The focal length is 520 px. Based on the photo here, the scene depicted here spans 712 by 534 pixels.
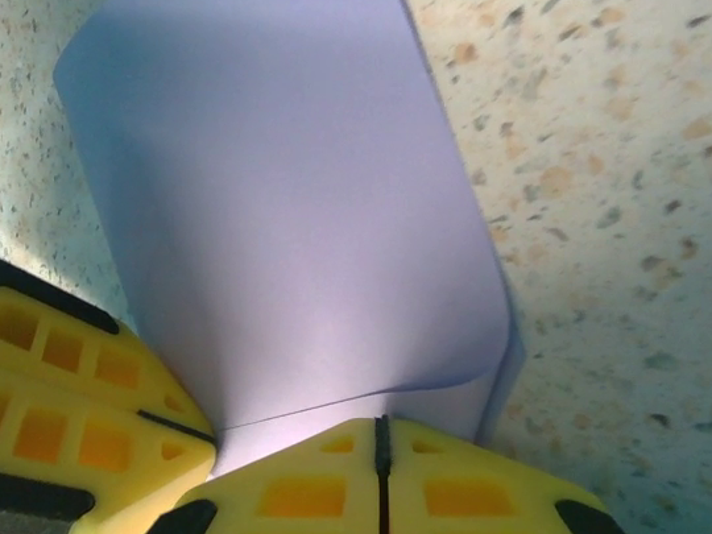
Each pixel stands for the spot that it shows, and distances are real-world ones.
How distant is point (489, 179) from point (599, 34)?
0.025 meters

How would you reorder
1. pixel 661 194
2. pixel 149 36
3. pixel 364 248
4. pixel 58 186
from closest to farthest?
pixel 661 194
pixel 364 248
pixel 149 36
pixel 58 186

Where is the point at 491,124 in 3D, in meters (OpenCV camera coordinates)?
(0.021, -0.022, 0.077)

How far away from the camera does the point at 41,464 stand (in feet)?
0.287

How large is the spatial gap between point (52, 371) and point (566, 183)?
9.9 cm

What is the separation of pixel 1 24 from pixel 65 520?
0.155 meters

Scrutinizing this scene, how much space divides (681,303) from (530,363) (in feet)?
0.074

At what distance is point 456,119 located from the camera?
0.081m

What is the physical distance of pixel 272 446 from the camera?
11.5 centimetres

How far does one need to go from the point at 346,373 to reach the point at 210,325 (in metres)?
0.039

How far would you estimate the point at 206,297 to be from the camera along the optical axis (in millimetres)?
122

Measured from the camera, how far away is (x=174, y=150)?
12.2 cm

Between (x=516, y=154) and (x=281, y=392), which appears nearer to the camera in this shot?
(x=516, y=154)

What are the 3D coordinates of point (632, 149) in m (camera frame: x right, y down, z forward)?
(0.037, -0.016, 0.067)

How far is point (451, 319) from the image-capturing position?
86 millimetres

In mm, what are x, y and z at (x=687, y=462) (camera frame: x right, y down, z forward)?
(45, 26, 68)

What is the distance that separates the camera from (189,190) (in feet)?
0.395

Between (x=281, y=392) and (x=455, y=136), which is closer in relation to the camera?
(x=455, y=136)

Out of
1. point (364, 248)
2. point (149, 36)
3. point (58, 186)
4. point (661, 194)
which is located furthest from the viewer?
point (58, 186)

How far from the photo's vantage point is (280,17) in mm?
99

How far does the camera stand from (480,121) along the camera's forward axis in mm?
78

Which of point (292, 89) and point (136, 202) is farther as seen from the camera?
point (136, 202)

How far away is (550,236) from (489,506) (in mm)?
39
